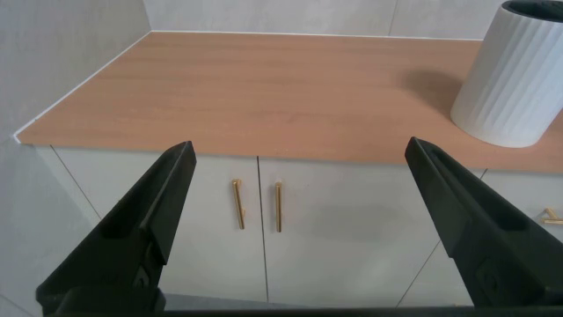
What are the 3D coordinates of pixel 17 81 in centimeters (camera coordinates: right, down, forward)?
(-50.2, -15.0, 53.0)

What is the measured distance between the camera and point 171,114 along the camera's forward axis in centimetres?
57.9

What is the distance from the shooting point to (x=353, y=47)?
35.25 inches

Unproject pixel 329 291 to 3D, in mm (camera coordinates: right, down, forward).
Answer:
(149, 414, 902)

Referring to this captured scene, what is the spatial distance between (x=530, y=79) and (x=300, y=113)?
376mm

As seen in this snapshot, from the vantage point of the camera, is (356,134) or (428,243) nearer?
(356,134)

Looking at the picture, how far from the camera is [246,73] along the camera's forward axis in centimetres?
73.4

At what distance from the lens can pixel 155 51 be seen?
0.858 metres

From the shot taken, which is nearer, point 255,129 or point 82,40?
point 255,129

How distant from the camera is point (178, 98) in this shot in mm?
631

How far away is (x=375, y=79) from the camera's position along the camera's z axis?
2.353ft

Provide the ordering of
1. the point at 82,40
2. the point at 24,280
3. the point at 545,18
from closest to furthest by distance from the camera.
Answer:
the point at 545,18 → the point at 24,280 → the point at 82,40

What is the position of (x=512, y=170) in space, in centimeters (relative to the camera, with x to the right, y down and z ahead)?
(38.9, 1.7, 47.7)

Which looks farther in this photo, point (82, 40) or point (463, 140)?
point (82, 40)

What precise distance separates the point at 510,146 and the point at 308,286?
0.661 meters

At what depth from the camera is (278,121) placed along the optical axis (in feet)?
1.844

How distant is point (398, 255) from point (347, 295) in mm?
294

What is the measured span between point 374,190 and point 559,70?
0.326 m

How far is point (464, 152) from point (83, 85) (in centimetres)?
83.6

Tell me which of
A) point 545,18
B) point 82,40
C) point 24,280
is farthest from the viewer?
point 82,40

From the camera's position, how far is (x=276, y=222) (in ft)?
2.008

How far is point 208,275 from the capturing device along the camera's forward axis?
2.941 ft

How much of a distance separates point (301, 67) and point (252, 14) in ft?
1.026
